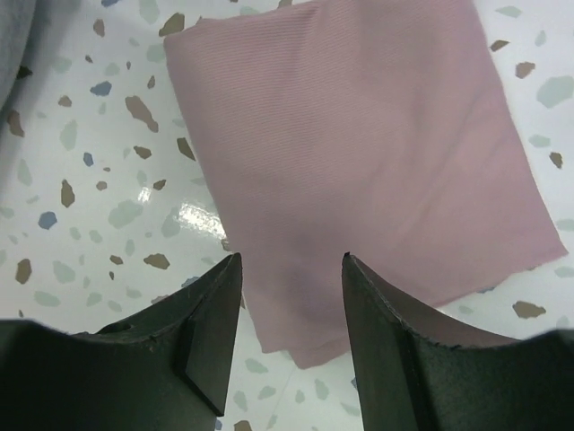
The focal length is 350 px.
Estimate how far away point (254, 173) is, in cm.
20.9
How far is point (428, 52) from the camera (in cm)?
20.1
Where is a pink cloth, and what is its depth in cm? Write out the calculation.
Location: (350, 123)
Endpoints: (217, 208), (504, 100)
Size in the image = √((504 - 217)² + (208 - 100)²) = 307 px
Real size ≈ 18.3 cm
Distance = focal length · real size / size in the image = 350 · 18.3 / 307 = 20.9 cm
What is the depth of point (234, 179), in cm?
21.2
